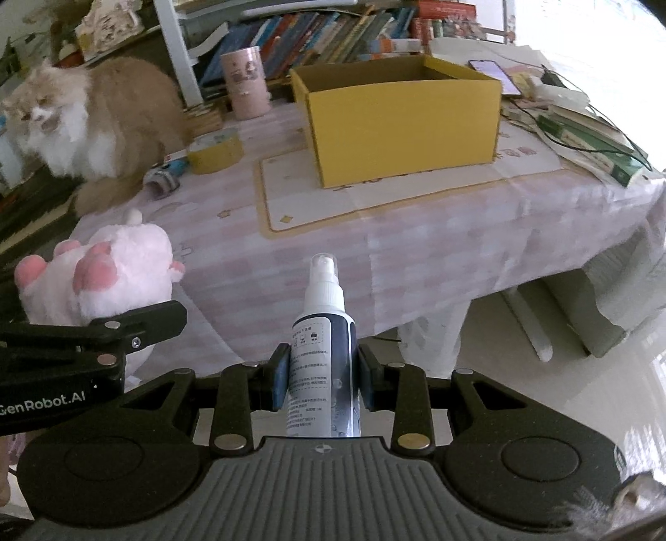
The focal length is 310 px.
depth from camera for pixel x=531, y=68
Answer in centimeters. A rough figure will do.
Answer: 53 cm.
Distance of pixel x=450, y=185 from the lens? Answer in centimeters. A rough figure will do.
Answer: 34 cm.
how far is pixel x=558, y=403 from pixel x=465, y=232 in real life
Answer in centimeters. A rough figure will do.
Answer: 90 cm.
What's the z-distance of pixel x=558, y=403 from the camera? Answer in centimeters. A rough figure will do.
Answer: 78 cm.
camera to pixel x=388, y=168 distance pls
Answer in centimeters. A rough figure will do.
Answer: 35 cm.
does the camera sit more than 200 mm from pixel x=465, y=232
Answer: Yes.
